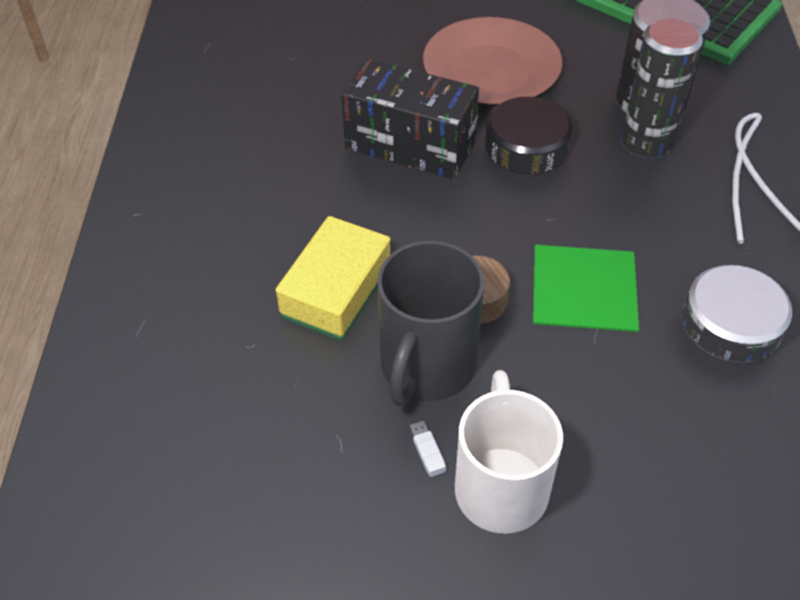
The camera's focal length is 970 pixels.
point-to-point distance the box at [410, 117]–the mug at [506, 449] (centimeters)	33.9
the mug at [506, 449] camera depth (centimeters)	76.9
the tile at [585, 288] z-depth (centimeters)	87.3
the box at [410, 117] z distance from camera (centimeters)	92.5
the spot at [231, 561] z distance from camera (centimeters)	71.6
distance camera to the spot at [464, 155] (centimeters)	97.1
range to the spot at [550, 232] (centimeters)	92.0
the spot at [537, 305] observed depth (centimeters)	86.1
